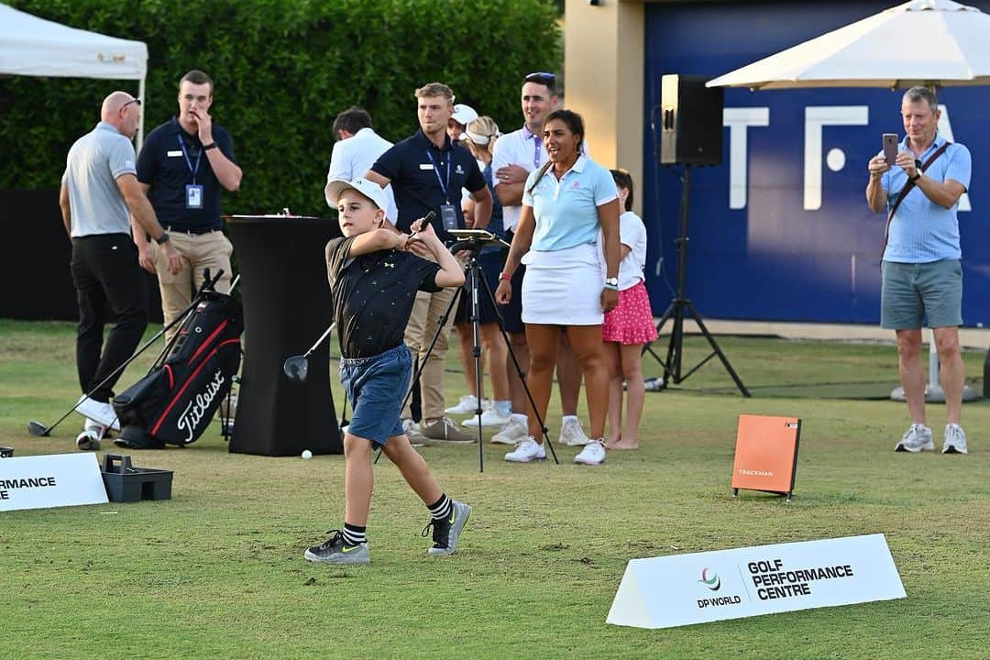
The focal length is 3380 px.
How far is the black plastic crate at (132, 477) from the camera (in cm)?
1504.2
